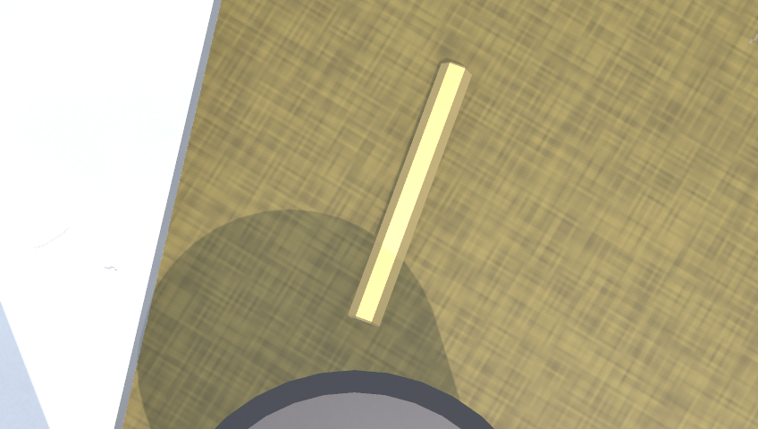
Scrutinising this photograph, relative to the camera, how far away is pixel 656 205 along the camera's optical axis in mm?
440

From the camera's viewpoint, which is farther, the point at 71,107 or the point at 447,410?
the point at 71,107

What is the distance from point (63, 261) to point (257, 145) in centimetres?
5.3

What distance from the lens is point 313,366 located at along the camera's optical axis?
43.3cm

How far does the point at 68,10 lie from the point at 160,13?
0.021m

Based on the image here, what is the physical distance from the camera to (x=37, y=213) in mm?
425

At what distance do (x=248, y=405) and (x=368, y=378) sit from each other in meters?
0.020

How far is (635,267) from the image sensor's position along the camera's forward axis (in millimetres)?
437

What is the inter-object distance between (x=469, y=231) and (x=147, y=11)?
0.295ft

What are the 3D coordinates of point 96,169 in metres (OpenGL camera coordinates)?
(-0.064, 0.010, -0.427)

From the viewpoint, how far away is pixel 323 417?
12.19 inches

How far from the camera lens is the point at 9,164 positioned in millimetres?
427

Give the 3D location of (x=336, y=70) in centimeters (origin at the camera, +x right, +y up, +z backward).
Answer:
(-1.0, 3.4, -44.5)

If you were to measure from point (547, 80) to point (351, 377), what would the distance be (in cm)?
15.0

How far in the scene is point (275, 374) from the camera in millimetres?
433

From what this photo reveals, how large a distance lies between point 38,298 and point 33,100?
0.149 ft

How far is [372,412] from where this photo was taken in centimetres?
31.0

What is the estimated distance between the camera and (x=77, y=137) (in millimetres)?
428

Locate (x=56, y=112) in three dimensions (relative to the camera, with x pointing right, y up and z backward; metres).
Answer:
(-0.073, 0.023, -0.429)

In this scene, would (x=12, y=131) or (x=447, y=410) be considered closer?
(x=447, y=410)
